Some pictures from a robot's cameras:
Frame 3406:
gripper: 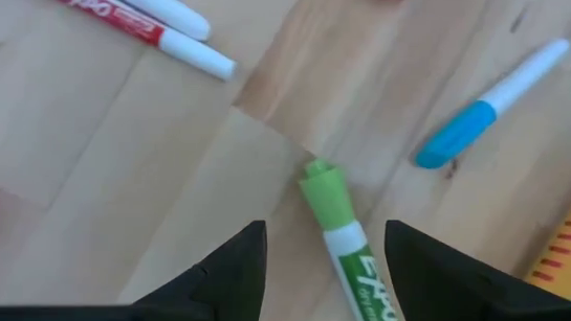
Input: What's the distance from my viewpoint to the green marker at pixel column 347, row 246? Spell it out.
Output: Five inches.
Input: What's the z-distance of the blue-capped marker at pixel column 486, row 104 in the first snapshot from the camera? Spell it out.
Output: Six inches.
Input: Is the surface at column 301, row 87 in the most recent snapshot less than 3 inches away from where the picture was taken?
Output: No.
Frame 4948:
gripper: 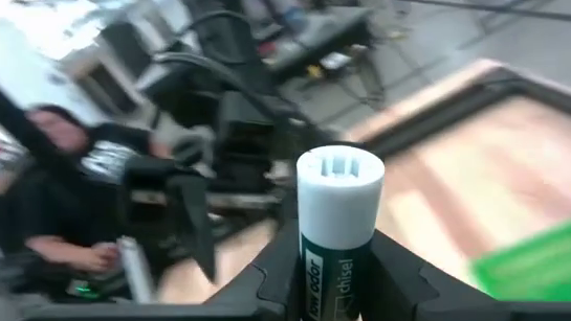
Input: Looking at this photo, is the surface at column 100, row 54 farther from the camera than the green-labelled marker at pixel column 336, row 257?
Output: Yes.
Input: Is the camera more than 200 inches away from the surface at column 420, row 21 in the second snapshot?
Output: No.
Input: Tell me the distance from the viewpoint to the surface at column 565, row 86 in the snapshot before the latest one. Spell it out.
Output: Six inches.
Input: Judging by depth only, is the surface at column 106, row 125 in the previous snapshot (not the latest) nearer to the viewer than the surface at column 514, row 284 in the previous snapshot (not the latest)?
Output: No.
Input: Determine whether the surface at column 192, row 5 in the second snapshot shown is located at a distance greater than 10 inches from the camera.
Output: Yes.
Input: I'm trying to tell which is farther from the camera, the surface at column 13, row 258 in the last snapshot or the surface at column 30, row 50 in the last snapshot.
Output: The surface at column 30, row 50 in the last snapshot.
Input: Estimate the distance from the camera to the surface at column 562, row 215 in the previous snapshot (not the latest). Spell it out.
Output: Six inches.
